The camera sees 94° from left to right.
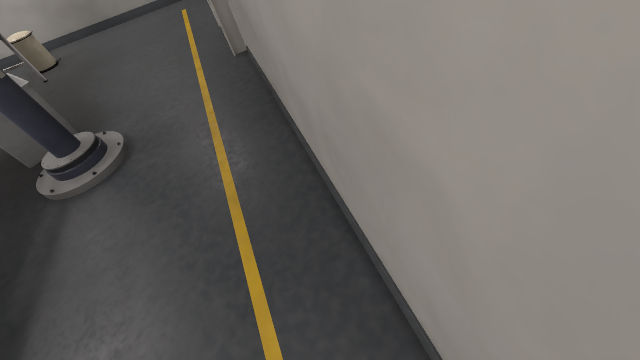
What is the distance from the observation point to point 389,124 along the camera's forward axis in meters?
0.41

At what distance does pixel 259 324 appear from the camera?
99.1 cm

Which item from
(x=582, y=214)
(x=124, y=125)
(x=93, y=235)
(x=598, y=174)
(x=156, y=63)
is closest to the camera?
(x=598, y=174)

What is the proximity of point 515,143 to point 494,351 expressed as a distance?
0.35 meters

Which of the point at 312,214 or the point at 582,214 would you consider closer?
the point at 582,214

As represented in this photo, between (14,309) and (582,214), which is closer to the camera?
(582,214)

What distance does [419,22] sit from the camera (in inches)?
10.11

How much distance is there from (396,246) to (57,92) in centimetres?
356.0

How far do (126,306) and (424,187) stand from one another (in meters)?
1.25

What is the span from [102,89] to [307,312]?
9.126 ft

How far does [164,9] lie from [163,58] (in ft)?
5.68

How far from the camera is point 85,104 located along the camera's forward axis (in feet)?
8.20

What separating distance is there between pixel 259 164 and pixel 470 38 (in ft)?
4.48

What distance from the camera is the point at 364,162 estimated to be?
61.7cm

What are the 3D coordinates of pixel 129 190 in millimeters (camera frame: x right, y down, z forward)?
(-1028, 57, 1612)

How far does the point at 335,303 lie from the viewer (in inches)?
38.61

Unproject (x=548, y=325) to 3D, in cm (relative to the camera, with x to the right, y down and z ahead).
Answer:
(20.9, 13.3, 27.4)

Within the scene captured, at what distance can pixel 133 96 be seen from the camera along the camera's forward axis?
7.837 ft

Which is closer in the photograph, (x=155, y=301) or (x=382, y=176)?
(x=382, y=176)

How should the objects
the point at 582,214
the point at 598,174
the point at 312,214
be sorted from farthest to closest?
the point at 312,214 > the point at 582,214 > the point at 598,174

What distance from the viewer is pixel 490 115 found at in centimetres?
22.7

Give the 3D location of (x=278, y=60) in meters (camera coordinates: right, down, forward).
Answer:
(-0.154, -0.445, 1.113)

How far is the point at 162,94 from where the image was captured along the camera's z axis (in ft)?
7.53
